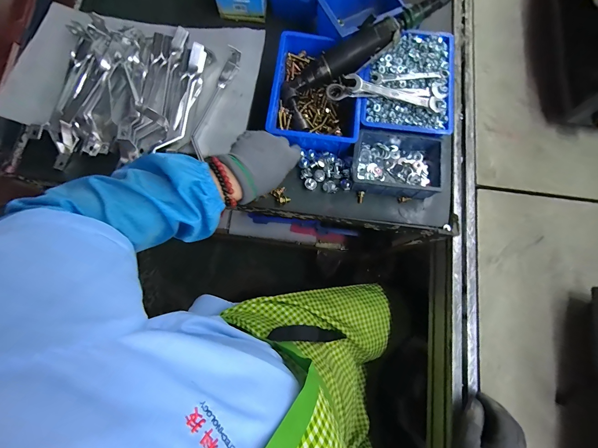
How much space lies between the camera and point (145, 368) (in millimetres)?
174

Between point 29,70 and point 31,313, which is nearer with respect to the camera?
point 31,313

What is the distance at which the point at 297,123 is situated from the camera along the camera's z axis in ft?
1.508

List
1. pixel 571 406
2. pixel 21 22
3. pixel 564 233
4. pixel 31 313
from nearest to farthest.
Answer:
pixel 31 313, pixel 571 406, pixel 564 233, pixel 21 22

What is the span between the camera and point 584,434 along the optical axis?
0.384 metres

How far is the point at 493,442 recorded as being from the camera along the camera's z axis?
0.348 m

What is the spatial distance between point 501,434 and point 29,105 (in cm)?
92.5

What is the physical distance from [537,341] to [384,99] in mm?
453

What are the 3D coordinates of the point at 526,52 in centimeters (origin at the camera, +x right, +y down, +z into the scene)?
(46.8, -35.4, 56.2)

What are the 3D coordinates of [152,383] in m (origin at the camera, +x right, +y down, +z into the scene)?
(-0.091, 0.098, 0.169)

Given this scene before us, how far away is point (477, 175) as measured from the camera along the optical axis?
0.494m

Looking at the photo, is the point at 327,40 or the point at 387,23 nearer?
the point at 387,23

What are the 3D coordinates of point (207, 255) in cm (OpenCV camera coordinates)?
(-40.0, 13.7, 119.1)

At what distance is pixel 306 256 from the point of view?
1.088 meters

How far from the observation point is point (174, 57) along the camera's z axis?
49.0 centimetres

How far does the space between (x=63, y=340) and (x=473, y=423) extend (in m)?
0.470

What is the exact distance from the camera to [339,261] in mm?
1032

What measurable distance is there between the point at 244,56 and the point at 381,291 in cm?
57.0

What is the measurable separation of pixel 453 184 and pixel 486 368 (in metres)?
0.301

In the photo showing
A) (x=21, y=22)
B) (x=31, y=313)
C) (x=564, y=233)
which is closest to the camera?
(x=31, y=313)

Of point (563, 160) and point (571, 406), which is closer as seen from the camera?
point (571, 406)

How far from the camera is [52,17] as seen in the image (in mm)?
529

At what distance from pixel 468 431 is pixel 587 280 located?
0.320 m
